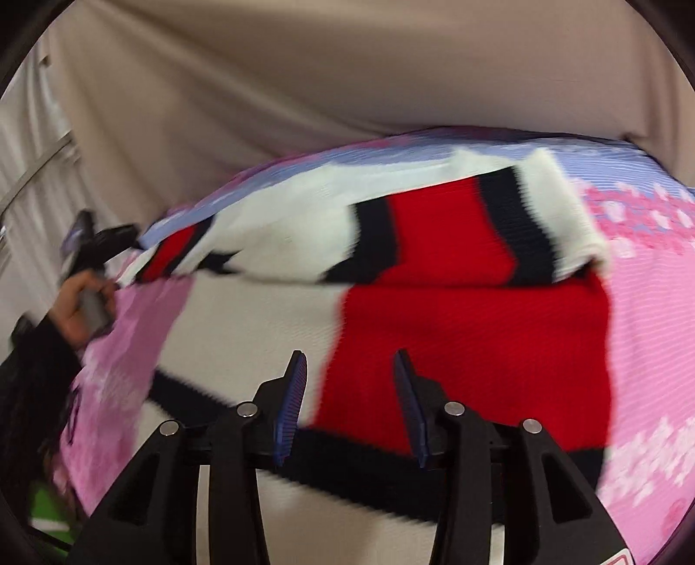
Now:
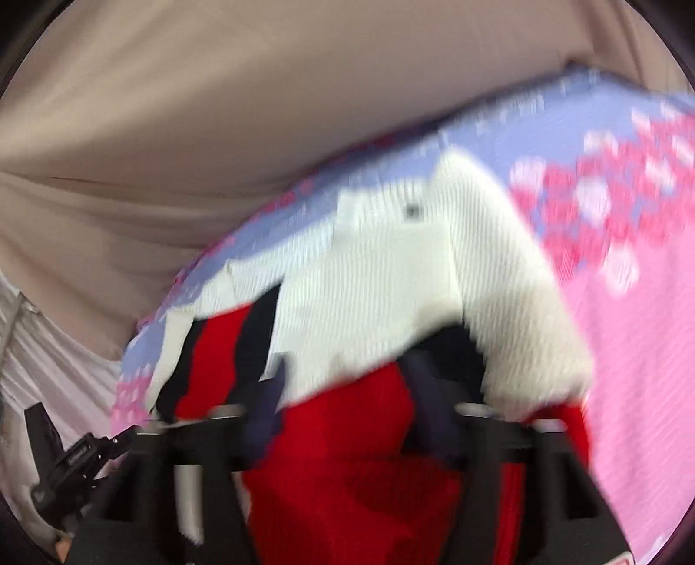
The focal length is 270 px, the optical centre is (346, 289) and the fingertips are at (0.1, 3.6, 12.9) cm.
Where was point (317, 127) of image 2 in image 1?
[442, 101]
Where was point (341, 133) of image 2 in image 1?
[455, 113]
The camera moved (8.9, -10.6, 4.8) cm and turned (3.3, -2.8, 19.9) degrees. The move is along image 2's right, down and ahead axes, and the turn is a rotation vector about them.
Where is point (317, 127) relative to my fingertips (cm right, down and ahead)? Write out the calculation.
In image 1: (442, 101)
Lens distortion: too large to triangulate
Depth by eye ≈ 26.4 cm
Right of the camera ≈ -3.2 cm
Down from the camera ≈ -18.2 cm
From the fingertips = (right, down, depth) - fingertips = (-3.2, -18.2, 26.4) - (0.1, 3.6, 12.9) = (-3.3, -21.8, 13.5) cm
Is that point where the fingertips would close? no
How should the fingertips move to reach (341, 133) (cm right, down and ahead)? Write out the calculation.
In image 1: (455, 113)
Lens distortion: too large to triangulate
Depth by eye ≈ 27.9 cm
Right of the camera ≈ -0.5 cm
Down from the camera ≈ -18.3 cm
From the fingertips = (right, down, depth) - fingertips = (-0.5, -18.3, 27.9) - (0.1, 3.6, 12.9) = (-0.6, -21.9, 15.0) cm
Is that point where the fingertips would close? no
